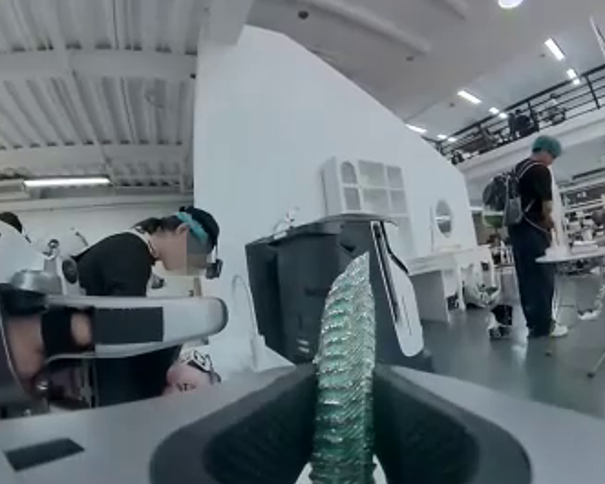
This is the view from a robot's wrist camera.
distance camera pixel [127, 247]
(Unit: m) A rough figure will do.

around 0.7 meters

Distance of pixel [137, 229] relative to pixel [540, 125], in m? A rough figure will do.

around 6.5 meters

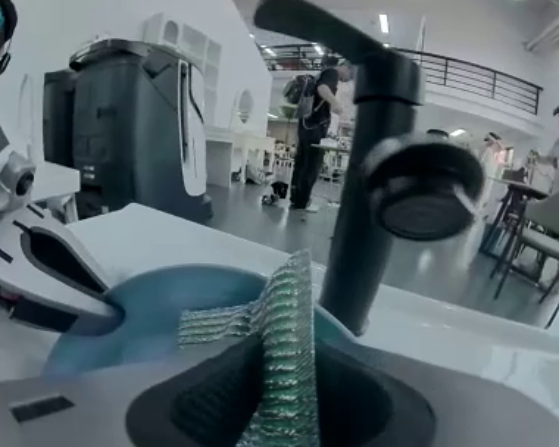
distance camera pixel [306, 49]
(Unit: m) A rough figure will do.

around 4.9 meters

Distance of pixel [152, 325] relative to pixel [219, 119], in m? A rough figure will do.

around 3.1 meters

